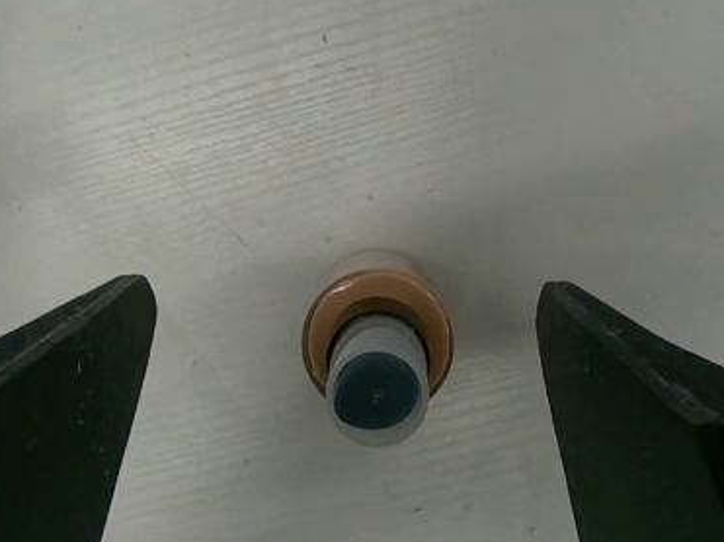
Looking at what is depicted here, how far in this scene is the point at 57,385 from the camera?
0.363 feet

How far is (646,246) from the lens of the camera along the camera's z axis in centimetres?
22.8

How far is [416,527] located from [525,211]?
10.2cm

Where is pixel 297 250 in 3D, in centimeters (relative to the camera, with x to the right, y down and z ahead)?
(-1.9, -0.6, 23.0)

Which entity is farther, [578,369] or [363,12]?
[363,12]

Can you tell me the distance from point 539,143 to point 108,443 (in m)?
0.15

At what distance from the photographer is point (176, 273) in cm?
23.2

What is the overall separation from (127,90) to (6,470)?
0.15m

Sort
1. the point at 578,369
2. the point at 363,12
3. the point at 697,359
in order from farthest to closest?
1. the point at 363,12
2. the point at 578,369
3. the point at 697,359

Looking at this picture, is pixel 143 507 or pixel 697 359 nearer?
pixel 697 359

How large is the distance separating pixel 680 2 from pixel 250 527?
205 mm

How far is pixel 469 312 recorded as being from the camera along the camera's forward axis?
0.760ft

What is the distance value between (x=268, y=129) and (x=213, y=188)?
0.02m

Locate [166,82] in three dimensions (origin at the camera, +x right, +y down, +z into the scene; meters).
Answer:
(-0.058, -0.056, 0.225)

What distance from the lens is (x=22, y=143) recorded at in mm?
228

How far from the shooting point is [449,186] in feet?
0.74

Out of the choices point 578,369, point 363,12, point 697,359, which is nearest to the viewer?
point 697,359

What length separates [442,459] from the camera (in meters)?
0.24

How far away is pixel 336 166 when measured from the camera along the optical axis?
8.94 inches

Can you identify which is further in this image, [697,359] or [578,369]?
[578,369]

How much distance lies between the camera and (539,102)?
22.4cm

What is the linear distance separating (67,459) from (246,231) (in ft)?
0.40

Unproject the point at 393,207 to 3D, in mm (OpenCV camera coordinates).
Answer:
(9, -19, 228)
